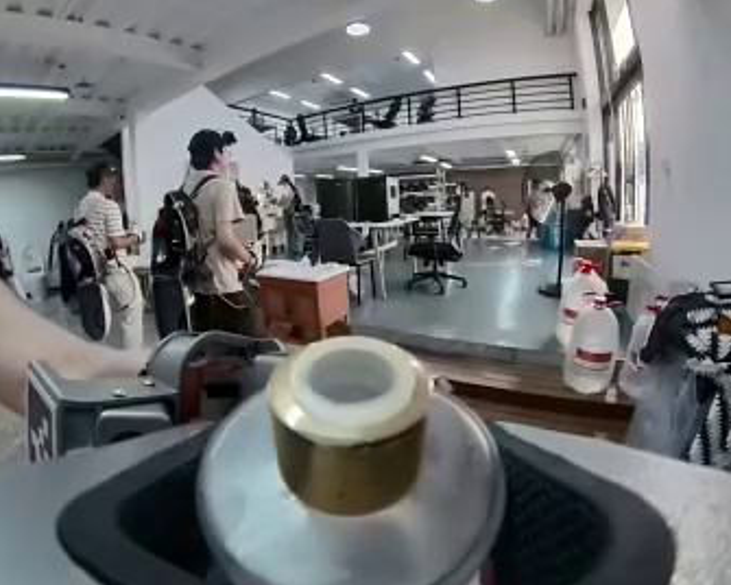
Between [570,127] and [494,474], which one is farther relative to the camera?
[570,127]

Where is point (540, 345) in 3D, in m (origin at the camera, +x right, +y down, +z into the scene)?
(1.214, 0.386, 2.153)

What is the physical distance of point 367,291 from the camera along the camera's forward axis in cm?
364.0

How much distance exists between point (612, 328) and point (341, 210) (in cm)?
267.2

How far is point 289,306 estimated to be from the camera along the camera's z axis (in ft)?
8.221

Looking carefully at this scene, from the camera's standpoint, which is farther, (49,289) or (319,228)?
(49,289)

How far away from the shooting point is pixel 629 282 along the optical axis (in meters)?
2.527

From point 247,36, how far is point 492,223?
5060 mm

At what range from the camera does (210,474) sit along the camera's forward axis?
7.9 cm

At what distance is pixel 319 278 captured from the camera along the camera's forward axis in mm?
2353

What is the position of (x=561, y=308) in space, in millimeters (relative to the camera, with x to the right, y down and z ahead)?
(1384, 133, 2145)

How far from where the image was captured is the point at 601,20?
3676 millimetres

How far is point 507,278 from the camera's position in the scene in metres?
3.881

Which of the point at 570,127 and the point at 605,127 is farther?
the point at 570,127

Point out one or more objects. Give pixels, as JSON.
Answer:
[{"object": "frosted gold-necked container", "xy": [350, 575]}]

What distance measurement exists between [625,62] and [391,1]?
353.2 centimetres

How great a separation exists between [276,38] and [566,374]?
3.269 m

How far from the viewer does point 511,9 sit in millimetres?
4725
